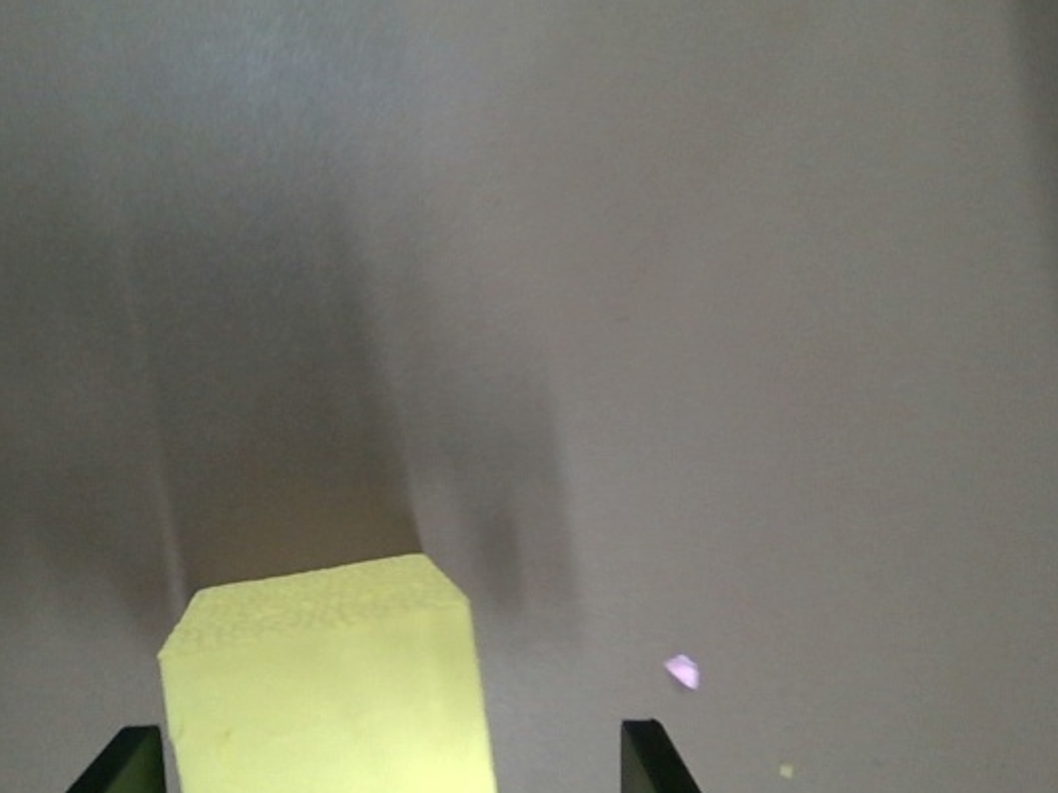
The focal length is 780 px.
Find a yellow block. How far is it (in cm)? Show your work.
Pixel: (323, 691)
Endpoints: (178, 774), (485, 728)
Span in the image = sqrt((485 - 178)^2 + (774 - 728)^2) = 310 px
True span: about 5.7 cm
Distance from the camera = focal length * true span / span in the image = 780 * 5.7 / 310 = 14.3 cm
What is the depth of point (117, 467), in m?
0.189
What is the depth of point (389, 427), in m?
0.201
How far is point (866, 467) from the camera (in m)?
0.227
